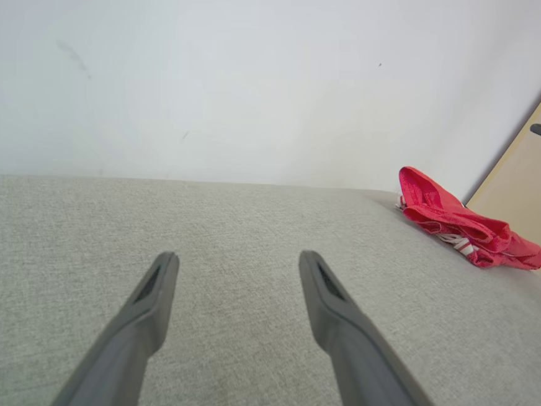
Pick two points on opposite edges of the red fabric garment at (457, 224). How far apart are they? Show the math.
Physical size ~ 19.8 cm
Edge pixels: (402, 191), (532, 269)
Size in the image = sqrt((532 - 402)**2 + (269 - 191)**2) = 152 px
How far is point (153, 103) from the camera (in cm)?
43.2
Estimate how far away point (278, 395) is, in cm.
13.1
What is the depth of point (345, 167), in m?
0.722
